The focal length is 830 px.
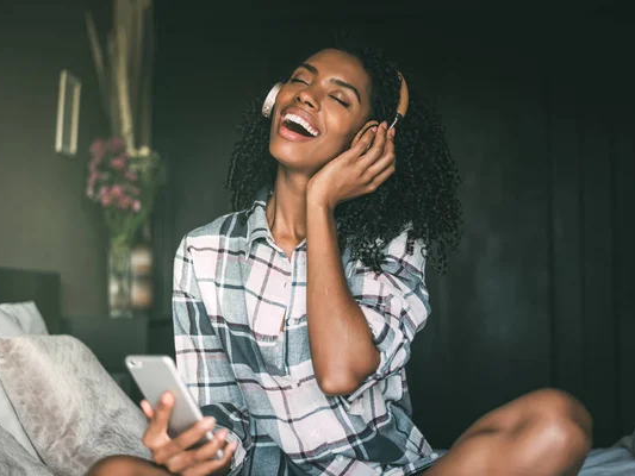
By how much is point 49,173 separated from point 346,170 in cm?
181

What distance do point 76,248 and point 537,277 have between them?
7.01 ft

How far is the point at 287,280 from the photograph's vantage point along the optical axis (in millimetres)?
1651

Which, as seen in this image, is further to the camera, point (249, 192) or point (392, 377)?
point (249, 192)

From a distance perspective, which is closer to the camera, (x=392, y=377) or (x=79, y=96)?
(x=392, y=377)

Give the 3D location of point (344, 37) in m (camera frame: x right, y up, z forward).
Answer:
(0.06, 0.45, 1.86)

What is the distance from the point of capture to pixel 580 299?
3945 millimetres

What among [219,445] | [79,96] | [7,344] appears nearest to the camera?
[219,445]

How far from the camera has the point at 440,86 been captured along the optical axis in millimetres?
4059

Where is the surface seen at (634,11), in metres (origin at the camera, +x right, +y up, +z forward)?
(1.52, 1.09, 3.97)

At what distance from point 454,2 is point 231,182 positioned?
7.67 ft

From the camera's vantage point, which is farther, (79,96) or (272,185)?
(79,96)

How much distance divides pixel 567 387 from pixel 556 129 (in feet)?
4.08

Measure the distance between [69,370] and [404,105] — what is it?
97 centimetres

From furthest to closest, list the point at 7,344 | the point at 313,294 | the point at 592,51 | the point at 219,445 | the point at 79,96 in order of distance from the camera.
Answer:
the point at 592,51, the point at 79,96, the point at 7,344, the point at 313,294, the point at 219,445

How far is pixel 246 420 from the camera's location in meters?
1.61

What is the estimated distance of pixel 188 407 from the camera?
3.64 feet

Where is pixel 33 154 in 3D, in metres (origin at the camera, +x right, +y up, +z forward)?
(-0.99, 0.29, 2.88)

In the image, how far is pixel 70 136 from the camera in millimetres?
3278

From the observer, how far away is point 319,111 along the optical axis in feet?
5.60

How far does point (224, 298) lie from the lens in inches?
64.6

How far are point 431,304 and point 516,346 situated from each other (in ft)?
1.48

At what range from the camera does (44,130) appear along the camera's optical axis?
3.00 m
